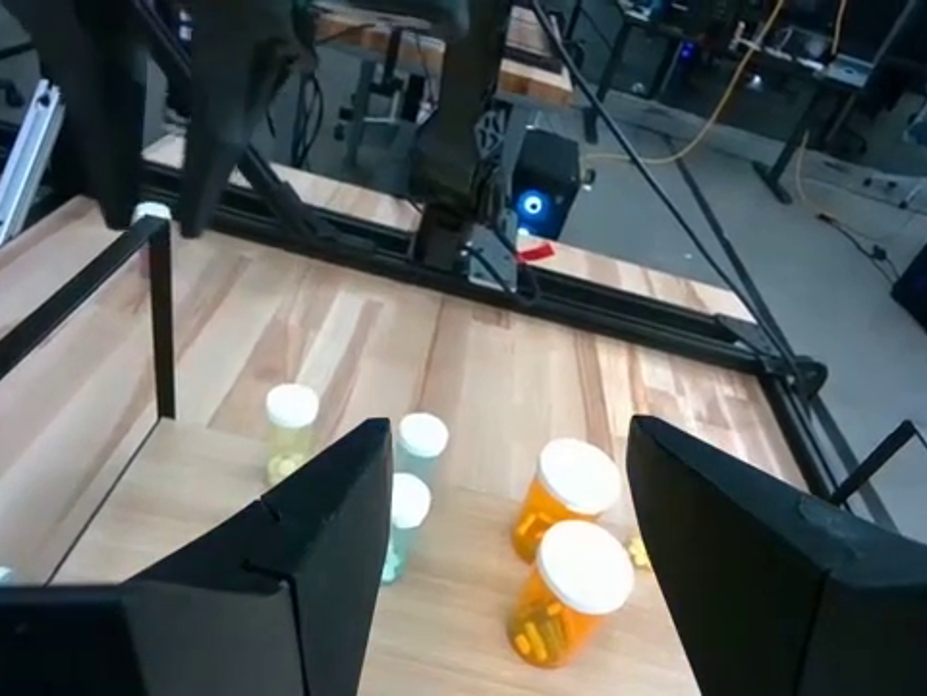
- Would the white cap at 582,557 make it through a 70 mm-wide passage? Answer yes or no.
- yes
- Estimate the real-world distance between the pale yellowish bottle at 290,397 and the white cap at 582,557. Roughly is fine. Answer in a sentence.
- The Euclidean distance from the pale yellowish bottle at 290,397 to the white cap at 582,557 measures 165 mm.
